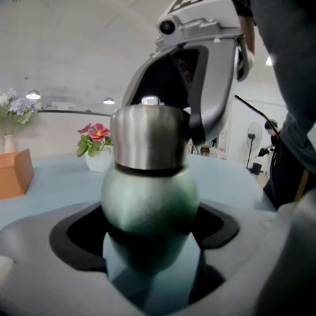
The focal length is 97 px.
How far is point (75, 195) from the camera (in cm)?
16.9
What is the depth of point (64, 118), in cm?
45.1
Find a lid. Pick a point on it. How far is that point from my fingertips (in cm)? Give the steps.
Where the fingertips would meet: at (151, 197), depth ≈ 11.0 cm
Lid: at (149, 137), depth ≈ 6.5 cm
Ahead = object depth − fingertip depth = 6.5 − 11.0 = -4.5 cm
Right of the fingertips ≈ -0.5 cm
Down from the fingertips ≈ -6.4 cm
Straight-line distance = √(ahead² + right² + down²) = √((-4.5)² + (-0.5)² + (-6.4)²) = 7.8 cm
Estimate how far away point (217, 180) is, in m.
0.260
